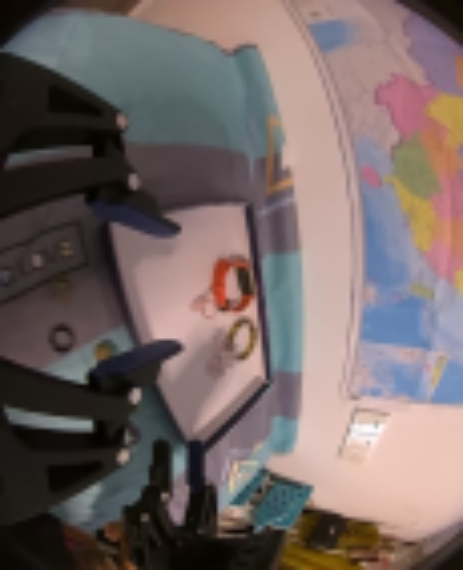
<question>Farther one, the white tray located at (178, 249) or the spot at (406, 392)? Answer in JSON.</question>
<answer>{"estimate": "spot at (406, 392)"}</answer>
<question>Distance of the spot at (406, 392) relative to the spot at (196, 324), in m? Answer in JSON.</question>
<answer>{"estimate_m": 0.419}</answer>
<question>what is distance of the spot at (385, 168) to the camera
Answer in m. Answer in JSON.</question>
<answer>{"estimate_m": 0.224}</answer>
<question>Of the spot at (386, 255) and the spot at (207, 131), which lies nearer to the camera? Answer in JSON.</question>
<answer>{"estimate": "spot at (207, 131)"}</answer>
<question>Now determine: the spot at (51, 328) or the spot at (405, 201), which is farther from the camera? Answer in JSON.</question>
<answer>{"estimate": "spot at (405, 201)"}</answer>
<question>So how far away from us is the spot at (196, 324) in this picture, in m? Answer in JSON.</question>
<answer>{"estimate_m": 0.249}</answer>
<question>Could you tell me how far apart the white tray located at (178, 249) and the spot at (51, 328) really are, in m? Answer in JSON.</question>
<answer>{"estimate_m": 0.146}</answer>
